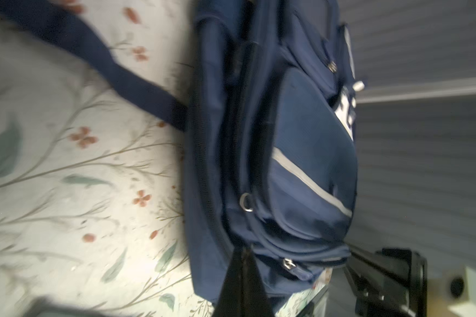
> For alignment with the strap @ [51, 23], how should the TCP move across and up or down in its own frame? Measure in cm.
11.4 cm left, 10.4 cm up
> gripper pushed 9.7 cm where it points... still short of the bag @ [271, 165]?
nope
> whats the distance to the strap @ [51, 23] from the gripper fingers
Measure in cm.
about 17.1 cm
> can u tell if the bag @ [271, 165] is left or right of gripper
right
